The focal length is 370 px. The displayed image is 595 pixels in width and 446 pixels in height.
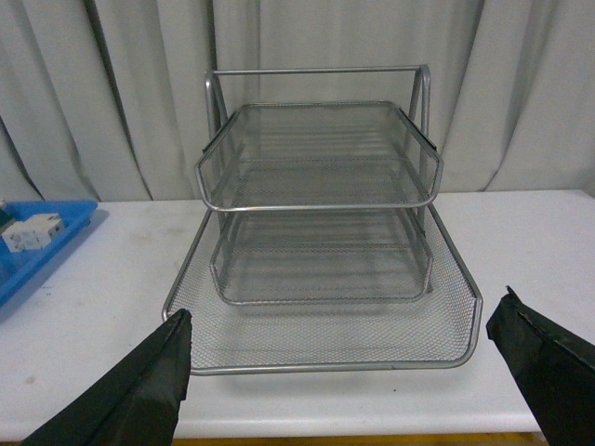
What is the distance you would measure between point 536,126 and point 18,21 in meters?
0.827

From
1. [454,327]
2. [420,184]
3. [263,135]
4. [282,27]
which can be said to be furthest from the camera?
[263,135]

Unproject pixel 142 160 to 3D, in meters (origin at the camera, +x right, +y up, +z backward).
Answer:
(-0.281, 0.122, -0.668)

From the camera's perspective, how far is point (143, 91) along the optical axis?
0.609 m

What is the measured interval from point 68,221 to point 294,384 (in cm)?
51.6

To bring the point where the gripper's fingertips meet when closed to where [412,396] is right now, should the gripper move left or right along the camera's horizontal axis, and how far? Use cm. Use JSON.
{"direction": "right", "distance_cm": 10.3}

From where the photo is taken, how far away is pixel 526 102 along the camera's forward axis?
0.596 metres

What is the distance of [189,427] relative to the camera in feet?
1.106

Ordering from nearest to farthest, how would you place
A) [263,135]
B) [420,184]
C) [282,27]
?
1. [420,184]
2. [282,27]
3. [263,135]

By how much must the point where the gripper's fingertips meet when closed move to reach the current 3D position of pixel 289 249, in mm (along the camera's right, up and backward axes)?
(-21, -11, -469)

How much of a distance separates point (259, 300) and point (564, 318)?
14.72 inches

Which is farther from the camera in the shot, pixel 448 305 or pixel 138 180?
pixel 138 180

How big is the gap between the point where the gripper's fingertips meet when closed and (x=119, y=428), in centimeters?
5.4

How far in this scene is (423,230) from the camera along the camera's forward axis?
430mm

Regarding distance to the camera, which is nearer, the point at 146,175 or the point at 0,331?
the point at 0,331

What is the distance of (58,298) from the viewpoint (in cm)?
49.4

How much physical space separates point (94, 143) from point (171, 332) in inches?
26.22

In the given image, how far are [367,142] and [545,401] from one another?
0.610 m

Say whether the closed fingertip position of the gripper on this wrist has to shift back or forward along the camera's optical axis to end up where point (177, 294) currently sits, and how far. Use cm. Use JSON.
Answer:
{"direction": "forward", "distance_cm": 22.1}

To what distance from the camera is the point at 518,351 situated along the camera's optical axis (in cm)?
9.0

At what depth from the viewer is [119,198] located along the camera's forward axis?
27.97 inches

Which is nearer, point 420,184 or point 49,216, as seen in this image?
point 420,184

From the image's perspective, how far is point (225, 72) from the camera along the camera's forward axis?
0.563 meters

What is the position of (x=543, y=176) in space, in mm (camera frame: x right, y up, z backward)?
(454, 95, -678)

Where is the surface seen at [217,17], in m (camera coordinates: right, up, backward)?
(-0.120, 0.314, -0.547)

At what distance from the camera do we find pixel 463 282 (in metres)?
0.310

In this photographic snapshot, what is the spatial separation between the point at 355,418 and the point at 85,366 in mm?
293
